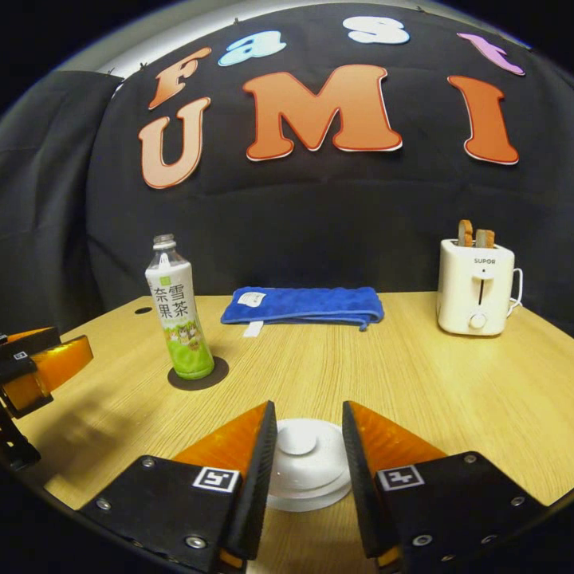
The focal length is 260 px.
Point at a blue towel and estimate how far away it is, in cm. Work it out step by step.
Pixel: (273, 305)
Edges: (226, 308), (382, 308)
Size in pixels = 382 - 226 = 156 px
Real size ≈ 32.3 cm
Distance = focal length × real size / size in pixels = 260 × 32.3 / 156 = 53.8 cm
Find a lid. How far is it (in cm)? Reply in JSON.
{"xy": [315, 451], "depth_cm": 12.8}
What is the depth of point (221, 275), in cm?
68.0
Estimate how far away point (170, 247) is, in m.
0.265
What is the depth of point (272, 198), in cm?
57.4
